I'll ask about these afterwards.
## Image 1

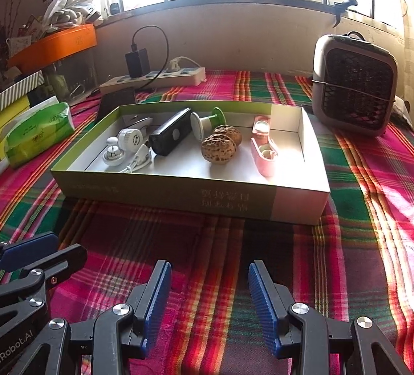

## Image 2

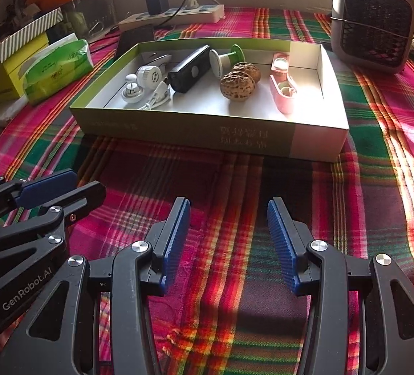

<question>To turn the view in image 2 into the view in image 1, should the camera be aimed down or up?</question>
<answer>up</answer>
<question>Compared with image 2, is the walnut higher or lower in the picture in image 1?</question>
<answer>lower</answer>
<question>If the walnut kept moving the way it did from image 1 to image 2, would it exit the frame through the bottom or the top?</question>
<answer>the top</answer>
